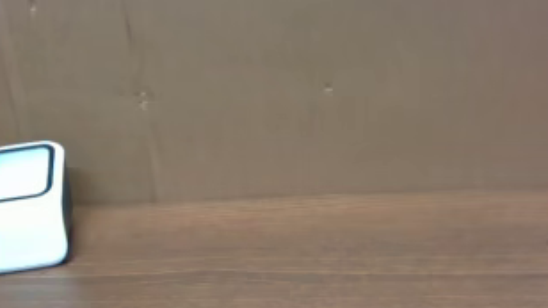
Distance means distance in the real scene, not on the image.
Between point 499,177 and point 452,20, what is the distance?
6.58 inches

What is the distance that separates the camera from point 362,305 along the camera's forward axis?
43.9 cm

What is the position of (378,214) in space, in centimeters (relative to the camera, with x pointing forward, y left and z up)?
(58.5, -10.1, -6.1)

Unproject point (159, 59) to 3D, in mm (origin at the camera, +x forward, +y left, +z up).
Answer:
(596, 119, 96)

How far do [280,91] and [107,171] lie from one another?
0.702 ft

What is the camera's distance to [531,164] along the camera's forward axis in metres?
0.615

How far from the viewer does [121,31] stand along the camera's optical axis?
0.588 meters

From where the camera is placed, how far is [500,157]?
2.015 feet

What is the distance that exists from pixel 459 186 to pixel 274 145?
195 millimetres

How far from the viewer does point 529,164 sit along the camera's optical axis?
615 mm

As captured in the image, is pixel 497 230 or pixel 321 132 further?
pixel 321 132

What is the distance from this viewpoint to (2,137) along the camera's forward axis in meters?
0.632

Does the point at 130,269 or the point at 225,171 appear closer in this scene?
the point at 130,269

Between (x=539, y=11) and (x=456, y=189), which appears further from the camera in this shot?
(x=456, y=189)

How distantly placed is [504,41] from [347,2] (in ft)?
0.488

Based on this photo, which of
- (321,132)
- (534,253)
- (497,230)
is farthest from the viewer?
(321,132)

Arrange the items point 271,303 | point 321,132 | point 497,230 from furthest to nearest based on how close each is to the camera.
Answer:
point 321,132, point 497,230, point 271,303

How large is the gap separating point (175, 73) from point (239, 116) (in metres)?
0.080

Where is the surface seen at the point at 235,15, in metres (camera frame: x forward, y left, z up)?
(0.579, 0.039, 0.134)

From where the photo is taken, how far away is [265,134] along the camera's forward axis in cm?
61.7

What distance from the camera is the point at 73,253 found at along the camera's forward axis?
540 millimetres

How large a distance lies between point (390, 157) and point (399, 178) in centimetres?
2.6

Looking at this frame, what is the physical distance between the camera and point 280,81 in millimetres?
598
